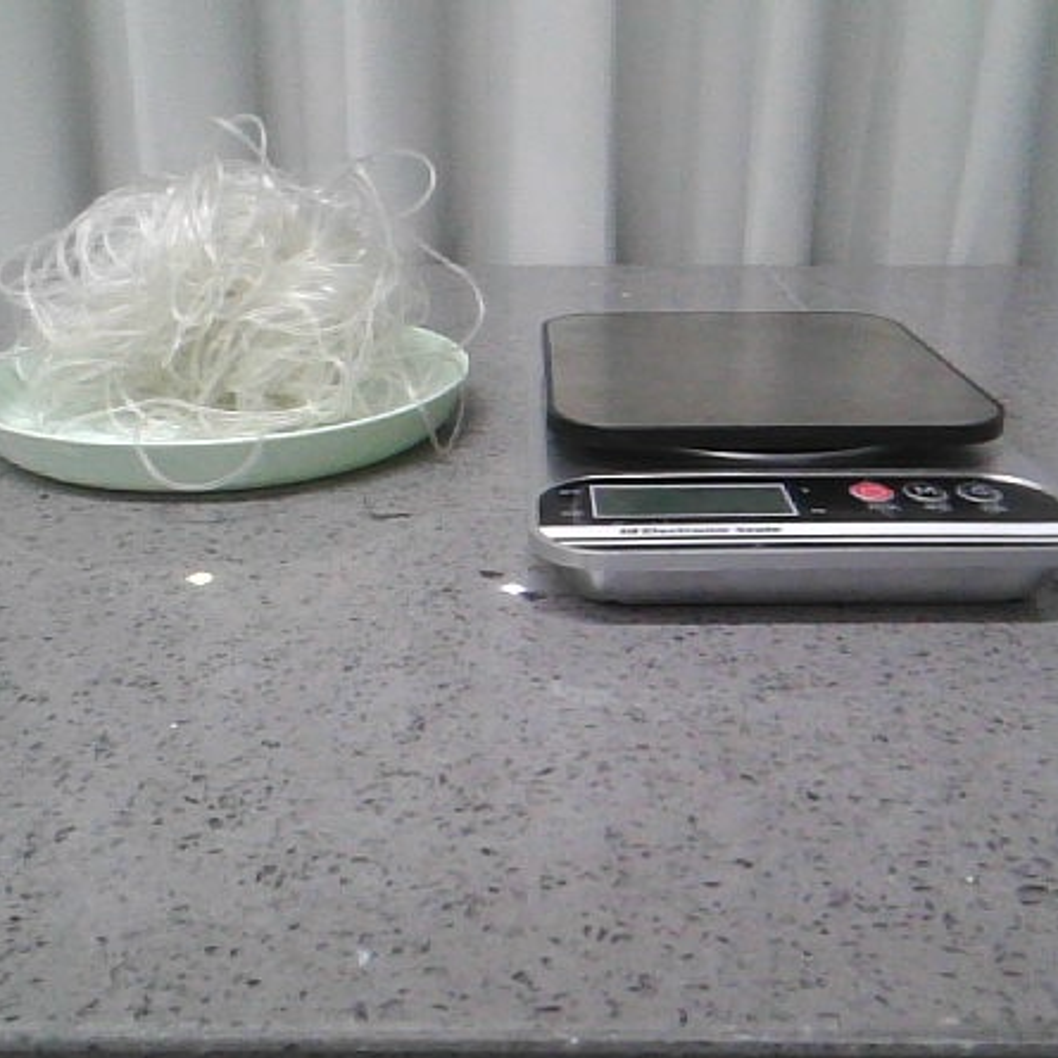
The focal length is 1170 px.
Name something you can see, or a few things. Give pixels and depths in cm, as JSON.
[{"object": "white translucent vermicelli bundle", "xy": [172, 312], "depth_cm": 41.1}]
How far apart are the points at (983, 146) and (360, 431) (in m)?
0.532
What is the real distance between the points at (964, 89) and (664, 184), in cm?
20.2
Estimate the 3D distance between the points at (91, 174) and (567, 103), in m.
0.337
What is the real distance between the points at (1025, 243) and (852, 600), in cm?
62.0
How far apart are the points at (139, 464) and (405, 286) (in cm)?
43.8
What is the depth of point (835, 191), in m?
0.798
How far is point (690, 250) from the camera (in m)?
0.828
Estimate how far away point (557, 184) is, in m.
0.749
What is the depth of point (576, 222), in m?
0.754
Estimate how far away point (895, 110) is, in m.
0.795
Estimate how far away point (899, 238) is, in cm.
81.7
